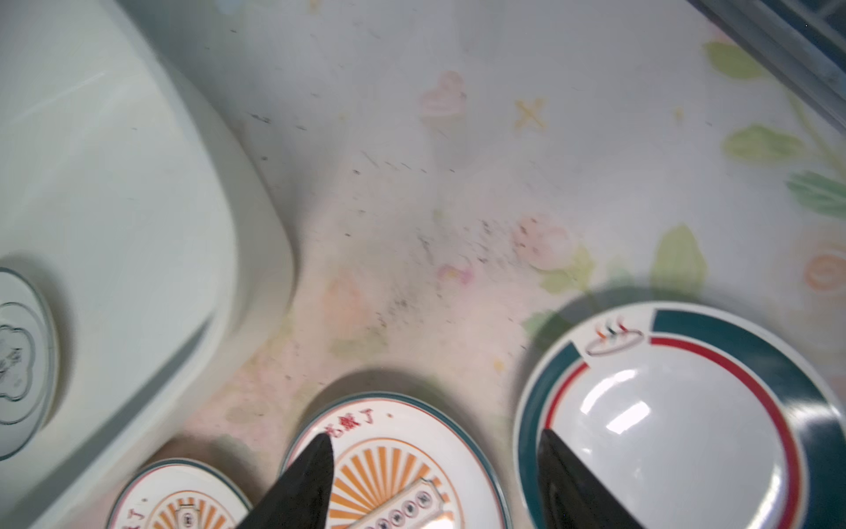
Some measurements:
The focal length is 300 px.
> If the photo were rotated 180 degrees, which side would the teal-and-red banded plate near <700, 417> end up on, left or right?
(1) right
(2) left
2
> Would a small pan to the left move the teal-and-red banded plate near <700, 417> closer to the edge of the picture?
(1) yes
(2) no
1
